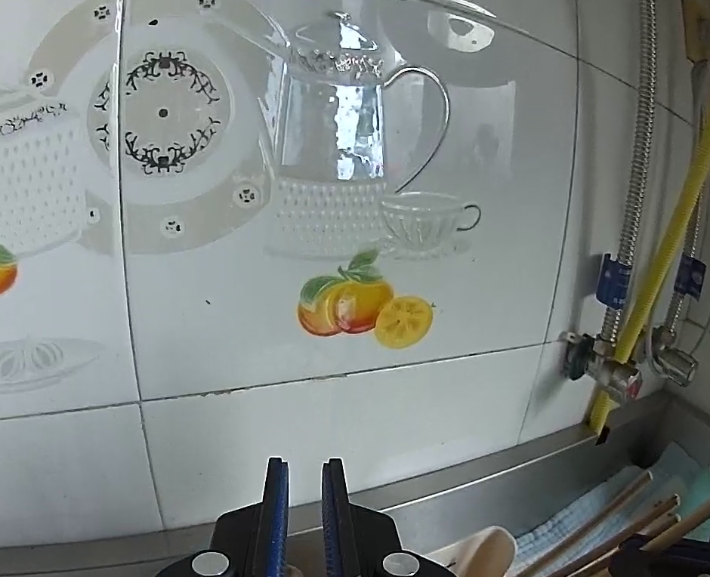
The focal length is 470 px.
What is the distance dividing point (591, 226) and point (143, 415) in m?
0.386

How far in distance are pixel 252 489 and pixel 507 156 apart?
0.299 meters

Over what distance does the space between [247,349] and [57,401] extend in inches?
4.72

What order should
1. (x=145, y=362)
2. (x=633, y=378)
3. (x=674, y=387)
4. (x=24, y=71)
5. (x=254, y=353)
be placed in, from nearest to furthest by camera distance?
(x=24, y=71) → (x=145, y=362) → (x=254, y=353) → (x=633, y=378) → (x=674, y=387)

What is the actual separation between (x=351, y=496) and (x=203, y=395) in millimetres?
153

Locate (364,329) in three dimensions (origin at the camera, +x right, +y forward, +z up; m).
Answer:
(0.006, 0.303, -0.027)

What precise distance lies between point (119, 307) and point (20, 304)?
0.189ft

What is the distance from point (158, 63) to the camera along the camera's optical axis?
0.667ft

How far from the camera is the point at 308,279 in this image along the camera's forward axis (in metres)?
0.275

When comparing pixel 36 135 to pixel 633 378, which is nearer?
pixel 36 135

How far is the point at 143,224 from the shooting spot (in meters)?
0.224

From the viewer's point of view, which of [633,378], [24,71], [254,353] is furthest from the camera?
[633,378]

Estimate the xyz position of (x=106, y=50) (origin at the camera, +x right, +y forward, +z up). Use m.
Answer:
(-0.119, 0.189, 0.126)

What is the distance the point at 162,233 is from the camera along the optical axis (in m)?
0.230

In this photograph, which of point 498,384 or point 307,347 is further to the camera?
point 498,384

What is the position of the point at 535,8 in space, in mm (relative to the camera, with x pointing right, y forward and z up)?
(142, 292, 218)

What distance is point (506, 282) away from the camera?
348 mm

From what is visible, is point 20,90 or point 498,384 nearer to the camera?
point 20,90

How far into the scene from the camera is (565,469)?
0.434 meters

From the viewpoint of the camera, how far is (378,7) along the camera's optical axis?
9.63 inches

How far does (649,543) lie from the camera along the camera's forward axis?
14.9cm

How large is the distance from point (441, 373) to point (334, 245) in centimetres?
13.7

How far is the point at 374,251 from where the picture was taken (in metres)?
0.289
